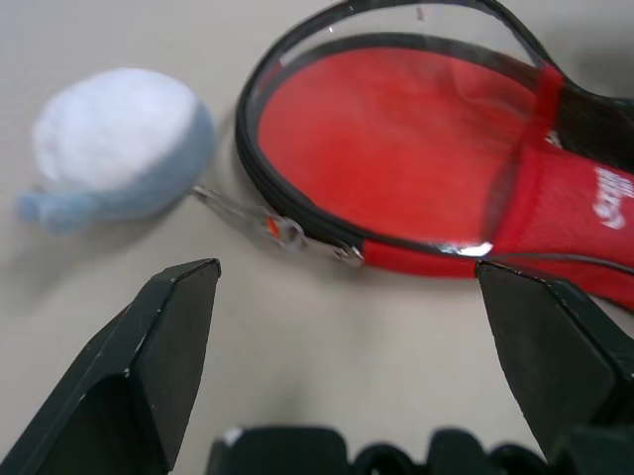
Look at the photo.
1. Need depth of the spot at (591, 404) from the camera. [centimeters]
It's 6.3 centimeters away.
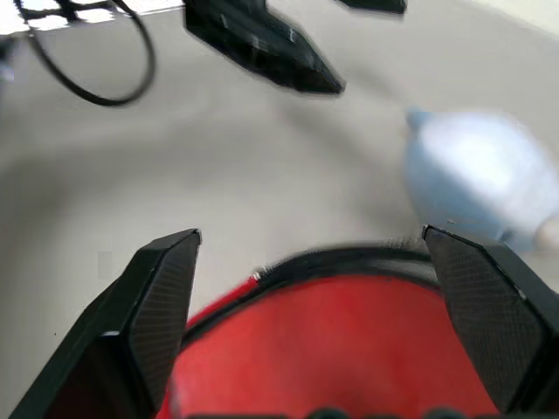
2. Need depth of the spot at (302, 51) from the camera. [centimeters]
It's 14.2 centimeters away.
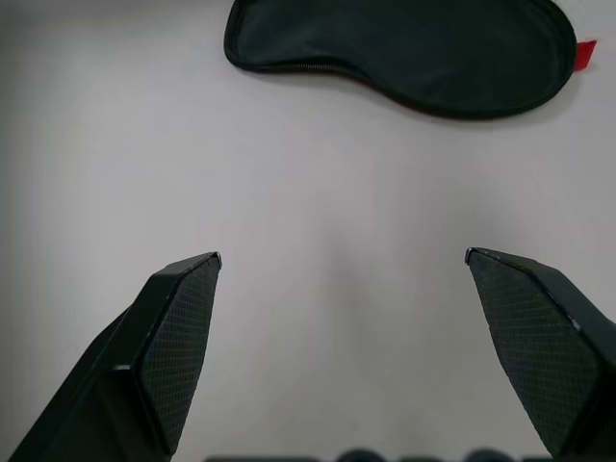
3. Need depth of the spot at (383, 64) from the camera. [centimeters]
It's 24.9 centimeters away.
